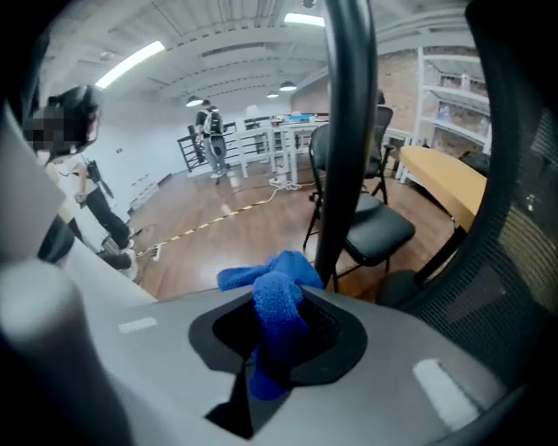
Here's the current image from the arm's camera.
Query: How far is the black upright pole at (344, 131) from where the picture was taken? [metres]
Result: Roughly 0.10 meters.
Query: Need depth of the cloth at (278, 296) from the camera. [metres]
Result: Roughly 0.08 meters.
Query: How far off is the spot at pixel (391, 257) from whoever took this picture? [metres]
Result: Roughly 0.80 meters.
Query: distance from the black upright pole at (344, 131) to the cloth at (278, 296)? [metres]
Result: Roughly 0.15 meters.
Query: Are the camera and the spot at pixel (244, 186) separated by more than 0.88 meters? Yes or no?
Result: Yes.
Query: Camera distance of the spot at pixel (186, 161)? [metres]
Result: Roughly 2.65 meters.
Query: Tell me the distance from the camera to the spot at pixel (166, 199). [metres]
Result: Roughly 2.03 meters.
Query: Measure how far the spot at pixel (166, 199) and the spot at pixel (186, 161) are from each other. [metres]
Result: Roughly 1.21 meters.
